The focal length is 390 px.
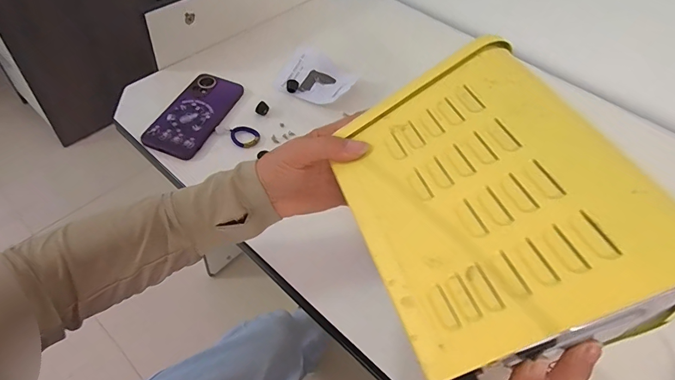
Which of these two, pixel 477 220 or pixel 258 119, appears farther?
pixel 258 119

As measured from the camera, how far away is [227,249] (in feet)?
3.85

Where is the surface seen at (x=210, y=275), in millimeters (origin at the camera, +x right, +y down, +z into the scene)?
(-390, 258, 1153)

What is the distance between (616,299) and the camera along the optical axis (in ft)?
0.68

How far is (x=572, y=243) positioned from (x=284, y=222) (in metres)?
0.30

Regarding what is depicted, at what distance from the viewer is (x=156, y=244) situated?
32.2 centimetres

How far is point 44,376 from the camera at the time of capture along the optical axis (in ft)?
2.98

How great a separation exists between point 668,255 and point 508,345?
8.5 centimetres

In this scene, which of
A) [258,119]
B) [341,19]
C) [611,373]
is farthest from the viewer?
[341,19]

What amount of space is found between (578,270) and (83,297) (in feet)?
1.15

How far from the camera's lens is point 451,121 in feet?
0.95

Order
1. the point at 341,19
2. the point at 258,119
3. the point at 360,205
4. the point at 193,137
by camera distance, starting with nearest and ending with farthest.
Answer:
the point at 360,205, the point at 193,137, the point at 258,119, the point at 341,19

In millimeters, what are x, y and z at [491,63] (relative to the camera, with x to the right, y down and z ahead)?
(109, -91, 299)

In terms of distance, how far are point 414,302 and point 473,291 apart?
0.03 metres

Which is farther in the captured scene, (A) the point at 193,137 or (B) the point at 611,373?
(A) the point at 193,137

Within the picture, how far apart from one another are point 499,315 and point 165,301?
108.7cm

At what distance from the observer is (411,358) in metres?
0.39

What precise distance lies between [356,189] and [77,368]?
106.4 cm

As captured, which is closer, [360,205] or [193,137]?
[360,205]

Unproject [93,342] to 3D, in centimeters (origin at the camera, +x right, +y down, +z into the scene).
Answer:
(-65.7, 41.1, 98.7)

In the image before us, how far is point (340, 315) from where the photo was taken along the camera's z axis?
16.34 inches

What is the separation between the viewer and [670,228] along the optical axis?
0.686ft

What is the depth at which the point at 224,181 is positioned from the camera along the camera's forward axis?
13.39 inches
